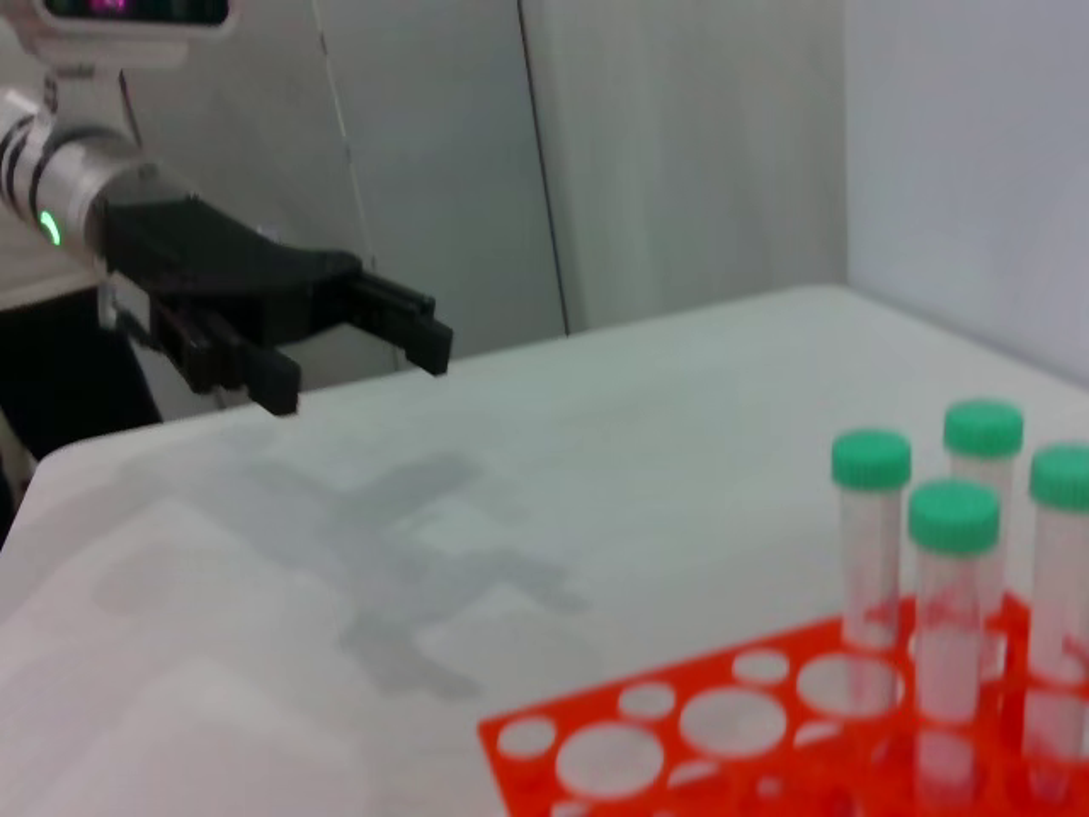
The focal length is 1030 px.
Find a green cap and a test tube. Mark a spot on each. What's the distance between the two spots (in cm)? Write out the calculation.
Green cap: pixel (950, 514), depth ≈ 26.5 cm
Test tube: pixel (1060, 467), depth ≈ 26.3 cm
Offset across the image ≈ 3.0 cm
Depth offset = 26.5 - 26.3 = 0.2 cm
Distance = √(offset across the image² + depth offset²) = √(3.0² + 0.2²) = 3.0 cm
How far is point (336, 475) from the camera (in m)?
0.620
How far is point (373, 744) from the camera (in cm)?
39.7
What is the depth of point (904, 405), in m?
0.630
